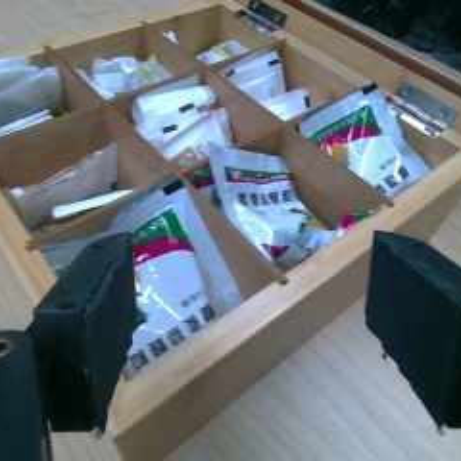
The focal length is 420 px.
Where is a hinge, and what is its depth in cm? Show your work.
Position in the image: (419, 110)
Opposite edges: (394, 94), (449, 126)
Size in pixels = √((449 − 394)² + (126 − 94)²) = 64 px
Real size ≈ 3.7 cm
Depth = focal length × real size / size in pixels = 420 × 3.7 / 64 = 24.3 cm
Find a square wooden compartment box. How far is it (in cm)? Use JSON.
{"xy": [340, 58], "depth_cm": 27.1}
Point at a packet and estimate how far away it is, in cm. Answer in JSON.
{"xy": [85, 179], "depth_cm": 23.0}
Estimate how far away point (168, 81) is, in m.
0.243
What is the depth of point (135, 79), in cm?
26.6
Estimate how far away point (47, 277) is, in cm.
15.4
